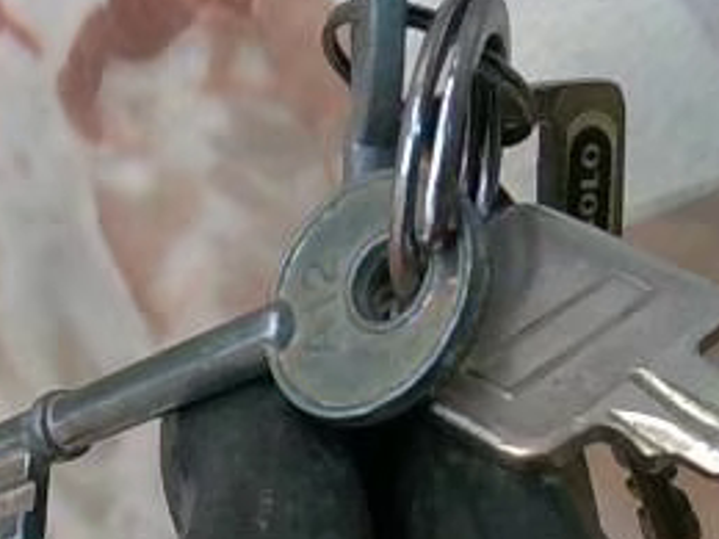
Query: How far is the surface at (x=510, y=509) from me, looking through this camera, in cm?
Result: 7.3 centimetres
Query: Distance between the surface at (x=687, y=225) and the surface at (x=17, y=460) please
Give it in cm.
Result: 7.9 centimetres
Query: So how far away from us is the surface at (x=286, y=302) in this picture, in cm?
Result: 8.9 centimetres
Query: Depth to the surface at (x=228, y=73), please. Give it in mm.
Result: 163 millimetres
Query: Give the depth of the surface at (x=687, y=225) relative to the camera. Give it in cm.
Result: 13.0 centimetres
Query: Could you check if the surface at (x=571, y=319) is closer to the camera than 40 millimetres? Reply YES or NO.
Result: NO
